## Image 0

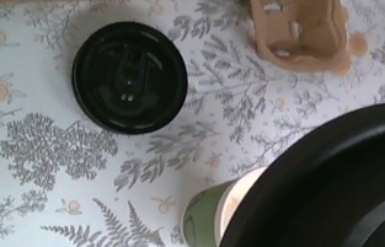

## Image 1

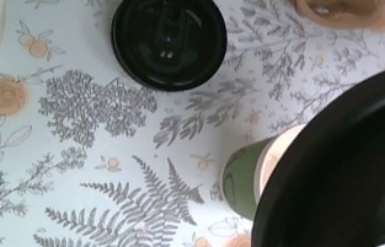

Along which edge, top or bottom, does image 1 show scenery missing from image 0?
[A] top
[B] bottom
B
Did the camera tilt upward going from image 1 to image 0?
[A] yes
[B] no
A
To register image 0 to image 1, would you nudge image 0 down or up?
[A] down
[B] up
B
